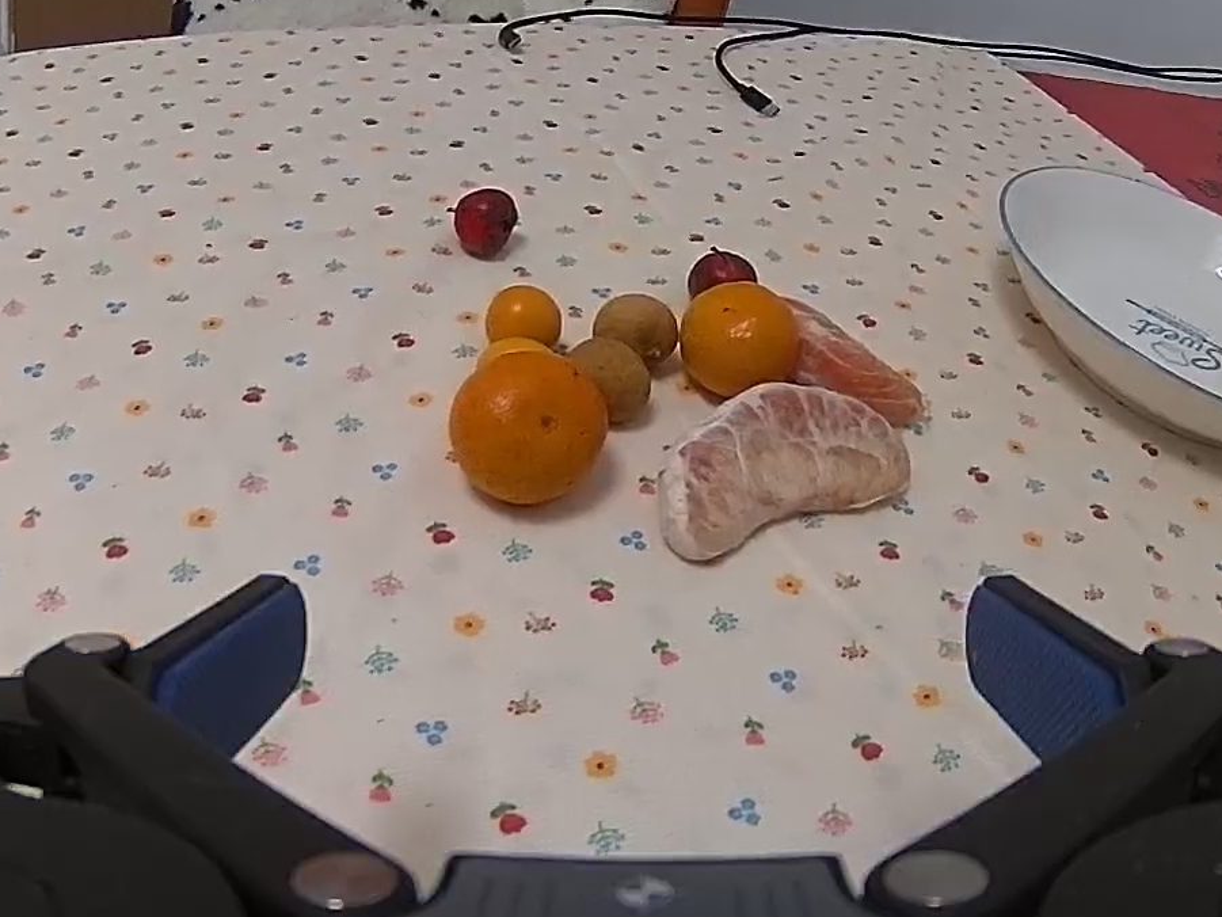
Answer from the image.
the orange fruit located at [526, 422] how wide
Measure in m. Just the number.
0.043
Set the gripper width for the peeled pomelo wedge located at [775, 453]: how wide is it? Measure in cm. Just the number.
4.0
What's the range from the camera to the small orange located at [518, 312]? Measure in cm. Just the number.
32.4
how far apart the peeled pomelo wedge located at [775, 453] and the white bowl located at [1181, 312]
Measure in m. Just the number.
0.274
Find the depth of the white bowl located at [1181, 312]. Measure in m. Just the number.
0.446
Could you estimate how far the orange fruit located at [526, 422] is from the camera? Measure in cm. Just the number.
26.4
